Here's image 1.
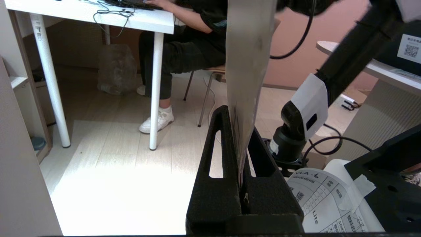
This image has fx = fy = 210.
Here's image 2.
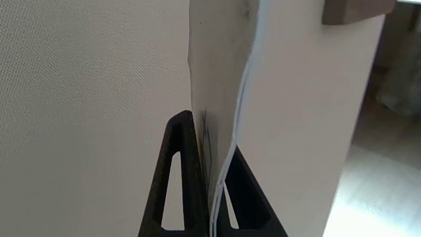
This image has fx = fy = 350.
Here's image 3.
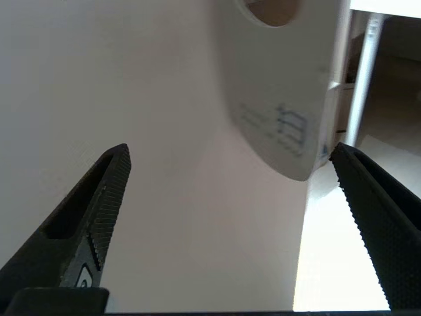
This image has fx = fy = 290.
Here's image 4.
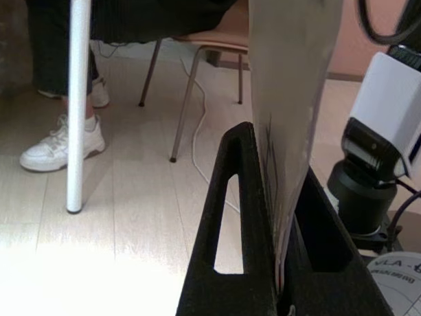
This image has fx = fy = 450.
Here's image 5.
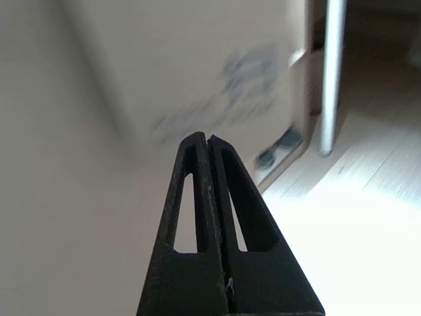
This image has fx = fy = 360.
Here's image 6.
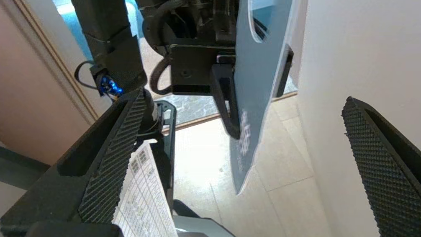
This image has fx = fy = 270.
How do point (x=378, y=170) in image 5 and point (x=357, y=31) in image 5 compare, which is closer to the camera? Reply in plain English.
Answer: In the depth comparison of point (x=378, y=170) in image 5 and point (x=357, y=31) in image 5, the closer one is point (x=378, y=170) in image 5.
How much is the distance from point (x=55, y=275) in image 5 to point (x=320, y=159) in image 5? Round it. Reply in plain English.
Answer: The real-world distance between point (x=55, y=275) in image 5 and point (x=320, y=159) in image 5 is approximately 1.2 m.
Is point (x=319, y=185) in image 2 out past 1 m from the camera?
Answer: No
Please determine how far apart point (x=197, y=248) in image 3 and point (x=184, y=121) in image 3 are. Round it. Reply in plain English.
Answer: Measured point to point, point (x=197, y=248) in image 3 and point (x=184, y=121) in image 3 are 0.2 m apart.
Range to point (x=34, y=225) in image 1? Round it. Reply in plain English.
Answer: From the lens, point (x=34, y=225) in image 1 is about 0.4 m away.
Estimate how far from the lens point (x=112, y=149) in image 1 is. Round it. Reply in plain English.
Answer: The camera sees point (x=112, y=149) in image 1 at a depth of 1.2 m.
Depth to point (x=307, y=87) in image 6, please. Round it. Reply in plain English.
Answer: Point (x=307, y=87) in image 6 sits 1.0 m from the camera.
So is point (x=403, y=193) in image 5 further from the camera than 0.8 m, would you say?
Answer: Yes
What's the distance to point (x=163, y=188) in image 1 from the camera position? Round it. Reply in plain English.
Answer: Along the camera's viewing axis, point (x=163, y=188) in image 1 is 1.1 m out.
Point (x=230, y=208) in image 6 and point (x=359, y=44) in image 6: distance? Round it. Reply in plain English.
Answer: Going straight from point (x=230, y=208) in image 6 to point (x=359, y=44) in image 6 covers 0.7 m.
